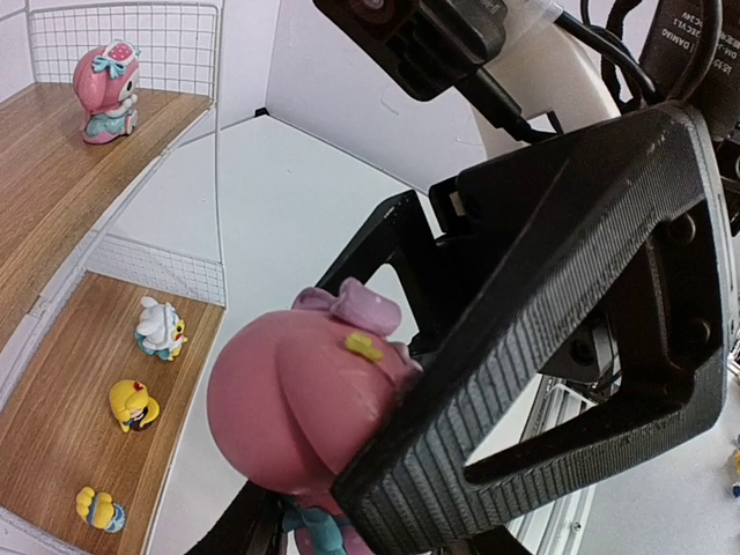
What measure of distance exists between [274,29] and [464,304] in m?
0.829

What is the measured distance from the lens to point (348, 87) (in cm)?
72.1

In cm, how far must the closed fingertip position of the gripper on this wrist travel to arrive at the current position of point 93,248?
15.2

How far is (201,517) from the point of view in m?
0.275

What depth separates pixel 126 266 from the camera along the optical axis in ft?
1.416

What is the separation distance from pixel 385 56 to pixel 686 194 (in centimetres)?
8.0

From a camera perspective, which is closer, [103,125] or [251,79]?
[103,125]

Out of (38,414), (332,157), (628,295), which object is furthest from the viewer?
(332,157)

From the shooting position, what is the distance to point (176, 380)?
13.66 inches

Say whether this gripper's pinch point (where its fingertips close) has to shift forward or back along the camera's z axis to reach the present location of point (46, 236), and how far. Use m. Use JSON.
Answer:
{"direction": "forward", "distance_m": 0.044}

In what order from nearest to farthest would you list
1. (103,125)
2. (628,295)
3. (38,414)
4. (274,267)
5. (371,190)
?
(628,295)
(103,125)
(38,414)
(274,267)
(371,190)

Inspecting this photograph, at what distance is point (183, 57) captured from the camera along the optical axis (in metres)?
0.238

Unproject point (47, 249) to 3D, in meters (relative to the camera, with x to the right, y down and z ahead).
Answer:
(-0.135, -0.010, 0.134)

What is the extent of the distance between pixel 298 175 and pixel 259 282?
0.257 metres

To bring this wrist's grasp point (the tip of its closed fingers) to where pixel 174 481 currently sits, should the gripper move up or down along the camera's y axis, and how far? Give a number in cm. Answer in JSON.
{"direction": "down", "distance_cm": 13.4}

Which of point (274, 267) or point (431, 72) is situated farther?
point (274, 267)

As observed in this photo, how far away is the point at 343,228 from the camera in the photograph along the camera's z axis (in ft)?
1.909

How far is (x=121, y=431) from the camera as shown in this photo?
0.969 feet

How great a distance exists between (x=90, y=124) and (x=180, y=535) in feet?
1.044

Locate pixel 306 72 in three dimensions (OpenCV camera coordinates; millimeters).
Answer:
(-110, -419, 753)

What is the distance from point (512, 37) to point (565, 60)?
0.016 meters

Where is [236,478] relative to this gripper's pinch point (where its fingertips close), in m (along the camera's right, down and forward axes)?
(-0.110, 0.132, 0.215)

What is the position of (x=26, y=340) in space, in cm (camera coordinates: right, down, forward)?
(-13.0, 2.7, 11.4)

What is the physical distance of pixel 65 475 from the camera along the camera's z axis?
24.8 cm

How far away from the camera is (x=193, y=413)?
0.340 meters

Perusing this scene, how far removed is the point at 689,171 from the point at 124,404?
35.1 centimetres
